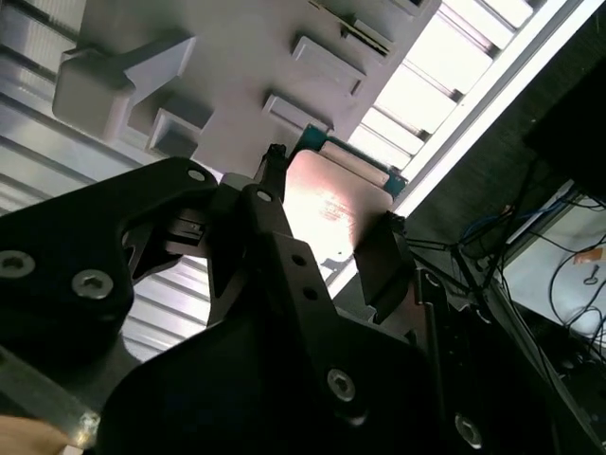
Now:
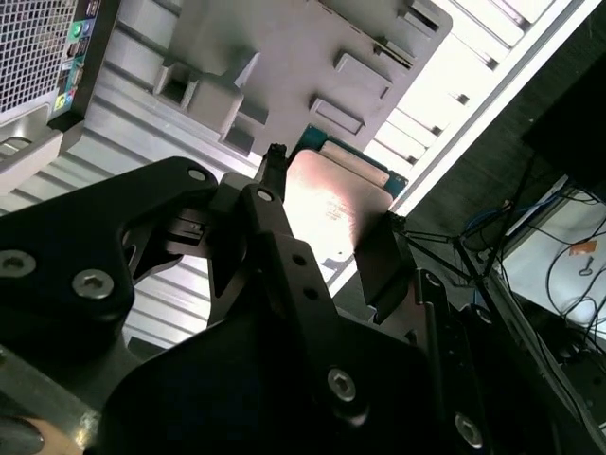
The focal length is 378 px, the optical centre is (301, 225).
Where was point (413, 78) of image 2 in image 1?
[392, 68]
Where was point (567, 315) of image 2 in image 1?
[571, 325]
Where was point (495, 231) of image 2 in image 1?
[495, 238]
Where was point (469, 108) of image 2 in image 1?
[464, 107]
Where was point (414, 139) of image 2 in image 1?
[396, 146]
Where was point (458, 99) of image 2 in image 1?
[451, 95]
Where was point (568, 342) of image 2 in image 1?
[571, 353]
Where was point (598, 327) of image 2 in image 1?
[603, 338]
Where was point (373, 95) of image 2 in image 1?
[342, 90]
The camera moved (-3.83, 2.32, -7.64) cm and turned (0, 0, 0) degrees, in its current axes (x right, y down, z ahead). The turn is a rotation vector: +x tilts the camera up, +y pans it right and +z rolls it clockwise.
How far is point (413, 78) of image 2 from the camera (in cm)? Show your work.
Same point in image 1: (392, 68)
Lens distortion: small
With the camera's turn undone = (392, 68) rotated by (0, 0, 0) degrees = (392, 68)
Parallax in x = 392 - 413 = -21 px
Pixels from centre = 392 - 301 = 91 px
Depth = (focal length * move right - pixels from centre * move ahead) / parallax = (378 * (-3.83) - 91 * (-7.64)) / (-21) = (-1447.74 - (-695.24)) / (-21) = -752.5 / (-21) = 35.8 cm
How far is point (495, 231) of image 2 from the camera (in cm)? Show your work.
Same point in image 1: (495, 238)
Lens distortion: small
With the camera's turn undone = (495, 238) rotated by (0, 0, 0) degrees = (495, 238)
Parallax in y = 238 - 231 = 7 px, too small to triangulate
Depth ~ 140.8 cm
